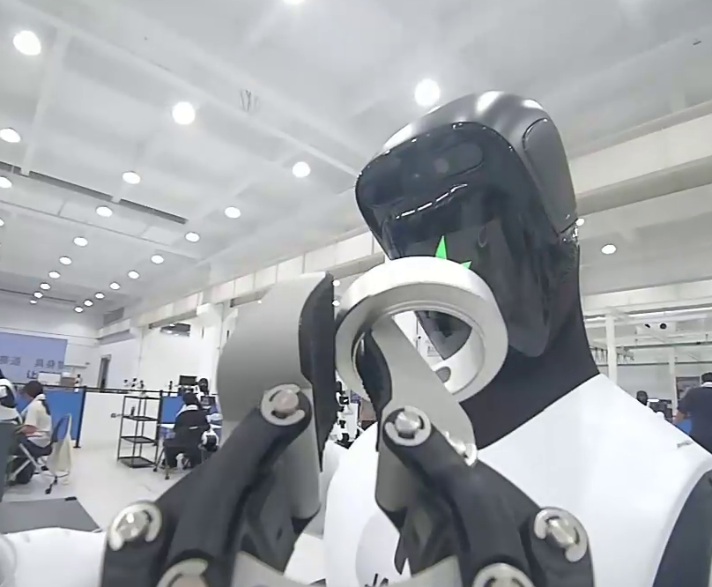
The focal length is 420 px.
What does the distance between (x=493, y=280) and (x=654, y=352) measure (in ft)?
26.707

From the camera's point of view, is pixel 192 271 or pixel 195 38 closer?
pixel 195 38

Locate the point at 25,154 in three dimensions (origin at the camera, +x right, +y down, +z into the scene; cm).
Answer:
(-471.2, -199.3, 581.0)

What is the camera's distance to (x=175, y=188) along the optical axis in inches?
254.98

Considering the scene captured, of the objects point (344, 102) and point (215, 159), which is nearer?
point (344, 102)

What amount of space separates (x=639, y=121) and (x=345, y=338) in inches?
239.04

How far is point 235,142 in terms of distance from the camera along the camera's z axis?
18.179 ft

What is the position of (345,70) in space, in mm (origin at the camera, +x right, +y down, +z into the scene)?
(-108, -2368, 4570)

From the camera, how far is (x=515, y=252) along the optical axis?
1.094 ft

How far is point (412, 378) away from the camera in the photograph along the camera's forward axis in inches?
4.08

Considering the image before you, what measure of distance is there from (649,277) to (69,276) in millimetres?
9630

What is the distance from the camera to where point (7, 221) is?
664.2cm

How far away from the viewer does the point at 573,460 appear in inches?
10.88

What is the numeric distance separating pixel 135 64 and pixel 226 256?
3.996 metres

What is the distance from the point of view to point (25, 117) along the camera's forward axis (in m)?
5.196

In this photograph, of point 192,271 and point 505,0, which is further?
point 192,271

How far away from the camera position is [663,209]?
5.553 m

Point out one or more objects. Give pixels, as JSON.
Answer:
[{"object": "large white ring", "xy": [414, 326]}]
